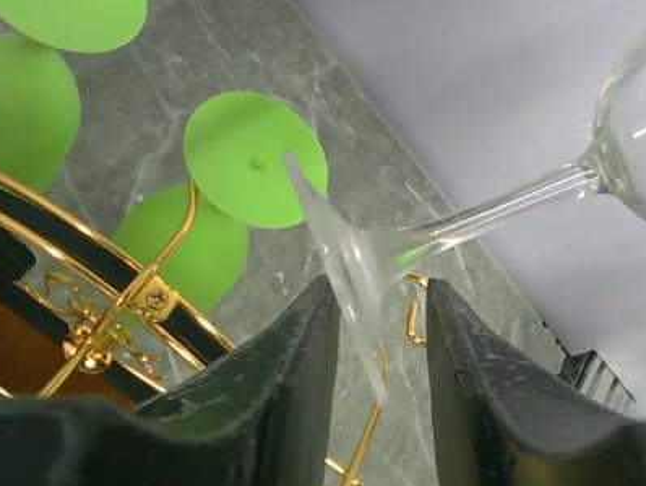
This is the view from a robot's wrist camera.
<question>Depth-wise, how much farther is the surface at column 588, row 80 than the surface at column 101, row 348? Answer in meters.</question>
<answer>Something like 0.372m.</answer>
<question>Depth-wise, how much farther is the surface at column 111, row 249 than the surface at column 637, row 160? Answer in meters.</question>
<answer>Something like 0.081m.</answer>
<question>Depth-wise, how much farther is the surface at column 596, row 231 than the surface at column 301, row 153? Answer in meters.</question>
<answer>Something like 0.425m.</answer>
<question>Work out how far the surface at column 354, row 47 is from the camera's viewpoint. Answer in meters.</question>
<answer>0.833m from the camera.</answer>
